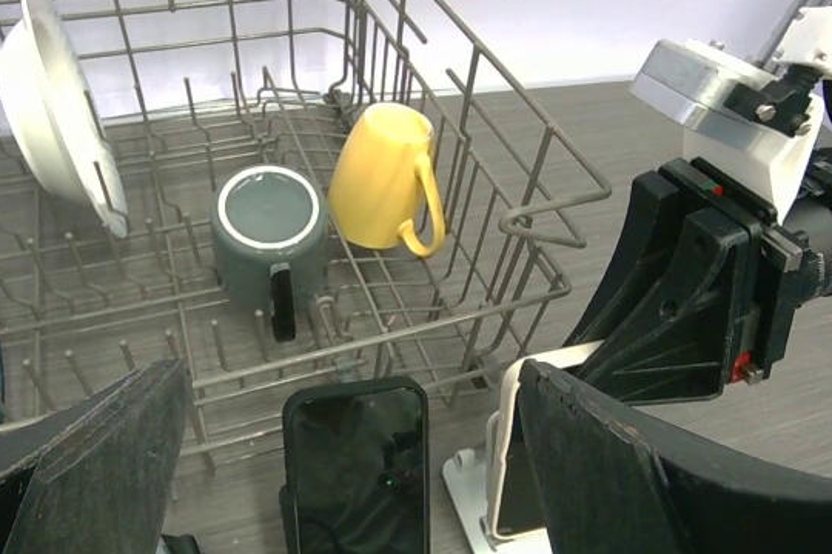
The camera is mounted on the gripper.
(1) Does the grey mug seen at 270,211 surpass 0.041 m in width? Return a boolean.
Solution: True
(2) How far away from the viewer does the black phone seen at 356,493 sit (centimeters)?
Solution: 31.1 cm
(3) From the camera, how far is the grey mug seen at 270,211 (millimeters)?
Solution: 429 mm
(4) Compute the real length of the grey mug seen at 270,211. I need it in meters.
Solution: 0.114 m
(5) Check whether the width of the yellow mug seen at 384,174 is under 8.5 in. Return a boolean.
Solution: True
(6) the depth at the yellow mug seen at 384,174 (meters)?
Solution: 0.473 m
